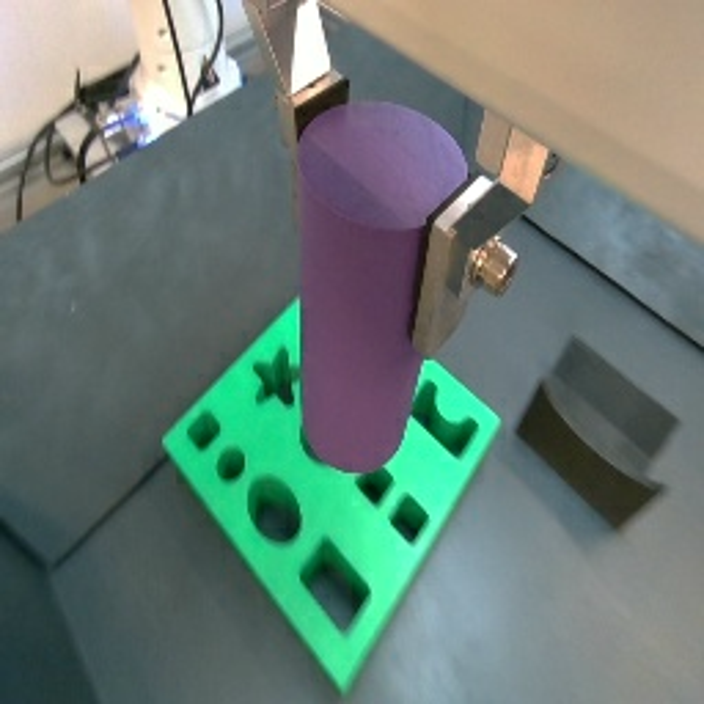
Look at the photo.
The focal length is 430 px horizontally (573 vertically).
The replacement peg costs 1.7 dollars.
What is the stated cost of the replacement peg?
The replacement peg costs 1.7 dollars.
Is it the matte purple cylinder peg near 367,279 or the point at 92,655 that's closer to the camera?
The matte purple cylinder peg near 367,279.
Work out how far the green block near 331,493 is from the camera's viewpoint. Answer in centimeters. Roughly is fine.
About 39 centimeters.
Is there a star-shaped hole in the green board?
Yes, there is.
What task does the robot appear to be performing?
The robot appears to be inserting a peg into a matching hole in a board.
From the camera, how far is the point at 182,292, in centimeters? Roughly is fine.
About 45 centimeters.
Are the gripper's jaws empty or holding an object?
Holding an object.
